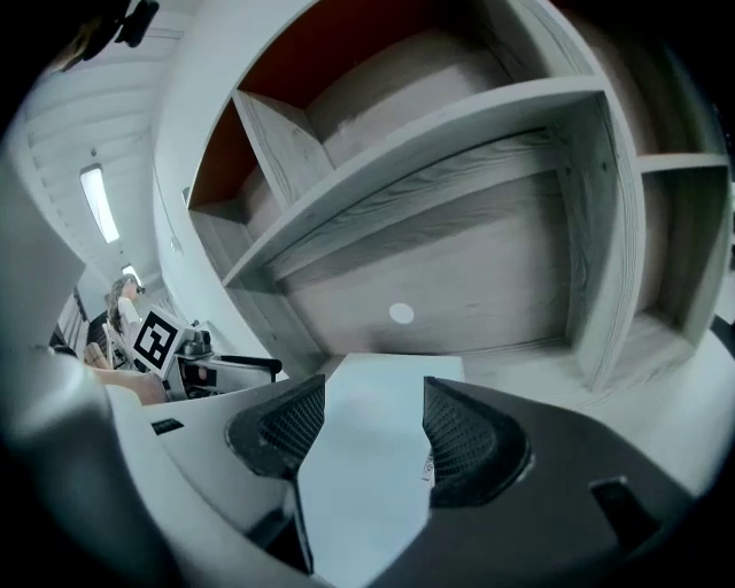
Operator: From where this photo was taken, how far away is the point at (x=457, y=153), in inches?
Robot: about 6.6 in
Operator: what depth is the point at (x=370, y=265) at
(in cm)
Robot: about 31.8 cm
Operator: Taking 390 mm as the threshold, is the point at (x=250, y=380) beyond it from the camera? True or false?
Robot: false
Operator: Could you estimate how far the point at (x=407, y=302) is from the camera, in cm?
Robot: about 32.4 cm
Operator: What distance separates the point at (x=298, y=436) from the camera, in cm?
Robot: about 6.2 cm
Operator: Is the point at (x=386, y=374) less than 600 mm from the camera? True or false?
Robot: true
